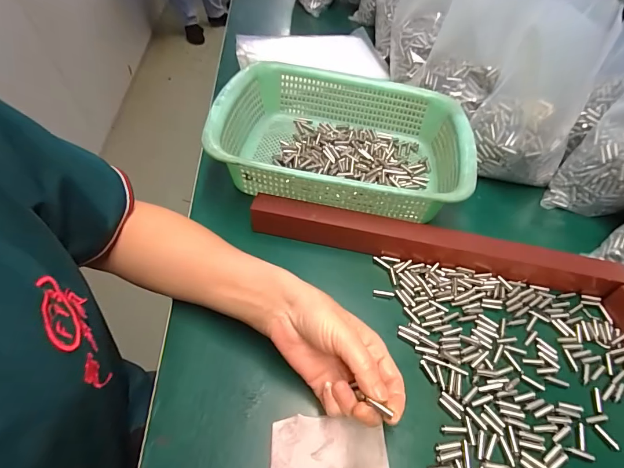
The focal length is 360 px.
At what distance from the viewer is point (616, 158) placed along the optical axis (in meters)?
0.38

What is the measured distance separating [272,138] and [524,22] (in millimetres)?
360

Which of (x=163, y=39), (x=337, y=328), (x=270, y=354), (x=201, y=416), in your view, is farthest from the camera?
(x=163, y=39)

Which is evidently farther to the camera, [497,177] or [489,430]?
[497,177]

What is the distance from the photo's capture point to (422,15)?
0.61 metres

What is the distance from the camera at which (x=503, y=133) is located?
43.0cm

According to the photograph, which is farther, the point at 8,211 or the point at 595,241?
the point at 595,241

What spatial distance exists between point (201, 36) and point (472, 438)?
2.56 metres

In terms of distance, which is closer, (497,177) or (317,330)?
(317,330)

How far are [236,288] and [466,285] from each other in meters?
0.23

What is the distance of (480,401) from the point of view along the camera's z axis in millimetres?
293

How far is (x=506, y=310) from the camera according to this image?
1.151ft

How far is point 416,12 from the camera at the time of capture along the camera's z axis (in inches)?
23.93

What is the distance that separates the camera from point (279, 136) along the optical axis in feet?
1.66

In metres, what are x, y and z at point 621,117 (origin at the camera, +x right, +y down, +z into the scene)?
(0.373, -0.140, 0.393)

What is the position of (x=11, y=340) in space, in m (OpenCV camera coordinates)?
(-0.139, 0.050, 0.185)

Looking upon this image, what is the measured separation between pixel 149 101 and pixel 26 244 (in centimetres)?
203.3

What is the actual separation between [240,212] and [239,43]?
0.36 m

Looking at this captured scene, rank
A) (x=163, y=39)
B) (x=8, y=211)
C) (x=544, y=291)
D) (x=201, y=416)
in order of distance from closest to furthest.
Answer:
(x=8, y=211) → (x=201, y=416) → (x=544, y=291) → (x=163, y=39)

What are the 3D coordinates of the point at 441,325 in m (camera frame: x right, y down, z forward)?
(0.127, 0.089, 0.338)

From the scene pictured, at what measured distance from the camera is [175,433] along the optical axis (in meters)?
0.28

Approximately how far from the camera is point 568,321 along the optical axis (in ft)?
1.12

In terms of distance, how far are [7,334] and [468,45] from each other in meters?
0.57
